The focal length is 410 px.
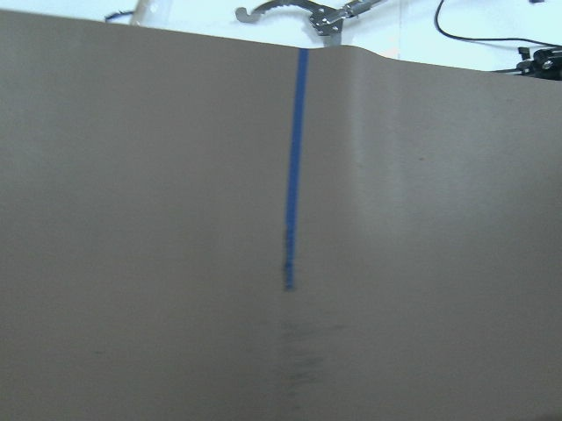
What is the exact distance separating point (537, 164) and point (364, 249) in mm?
197

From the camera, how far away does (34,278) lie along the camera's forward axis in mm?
336

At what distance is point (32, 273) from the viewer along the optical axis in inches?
13.29

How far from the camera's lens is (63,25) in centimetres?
42.8

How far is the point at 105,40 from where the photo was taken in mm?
424

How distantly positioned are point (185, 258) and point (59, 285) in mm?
104

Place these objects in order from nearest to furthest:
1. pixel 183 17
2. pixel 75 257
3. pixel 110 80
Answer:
pixel 75 257, pixel 110 80, pixel 183 17

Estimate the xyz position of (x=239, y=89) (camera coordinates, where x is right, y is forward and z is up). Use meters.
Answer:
(-0.042, 0.410, 0.124)

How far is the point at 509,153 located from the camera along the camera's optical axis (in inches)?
15.70

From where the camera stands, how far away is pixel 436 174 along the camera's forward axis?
387 mm

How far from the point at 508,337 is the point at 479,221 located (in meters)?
0.102

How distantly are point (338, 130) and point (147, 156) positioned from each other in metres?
0.183

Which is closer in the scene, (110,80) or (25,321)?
(25,321)

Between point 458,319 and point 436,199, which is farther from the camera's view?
point 436,199

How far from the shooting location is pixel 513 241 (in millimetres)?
367

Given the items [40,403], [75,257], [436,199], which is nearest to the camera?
[40,403]

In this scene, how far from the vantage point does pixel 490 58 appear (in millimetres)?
572

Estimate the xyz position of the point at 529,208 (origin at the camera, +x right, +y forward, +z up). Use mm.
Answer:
(231, 379, 4)

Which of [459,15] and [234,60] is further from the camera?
[459,15]

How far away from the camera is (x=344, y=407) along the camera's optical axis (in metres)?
0.313

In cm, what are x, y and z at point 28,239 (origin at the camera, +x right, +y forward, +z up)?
(-21.6, 34.8, -2.3)

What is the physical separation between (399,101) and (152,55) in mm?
258

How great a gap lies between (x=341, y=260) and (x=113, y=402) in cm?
21.0
